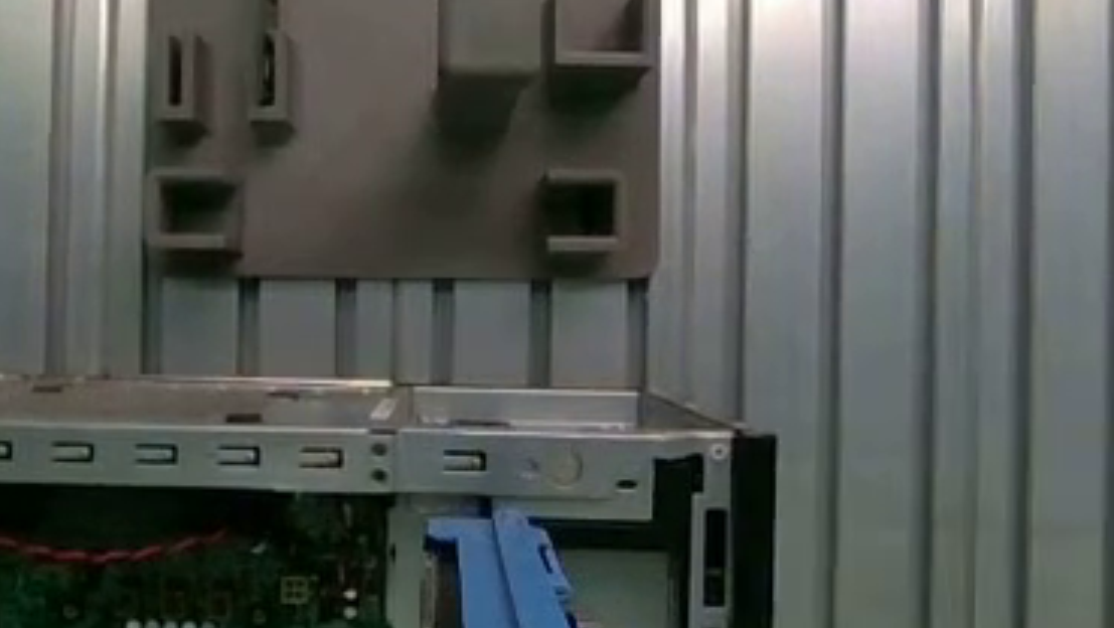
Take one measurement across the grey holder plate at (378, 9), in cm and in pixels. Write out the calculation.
Real span ≈ 20.1 cm
Opposite edges: (152, 9), (656, 9)
Span in pixels = 656 − 152 = 504 px
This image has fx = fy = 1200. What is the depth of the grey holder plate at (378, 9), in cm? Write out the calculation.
Depth = focal length × real span / span in pixels = 1200 × 20.1 / 504 = 47.9 cm
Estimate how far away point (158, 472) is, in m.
0.316
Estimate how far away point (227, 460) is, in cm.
31.6
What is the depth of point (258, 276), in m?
0.485
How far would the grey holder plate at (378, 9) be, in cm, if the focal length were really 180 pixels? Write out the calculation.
Depth = focal length × real span / span in pixels = 180 × 20.1 / 504 = 7.2 cm
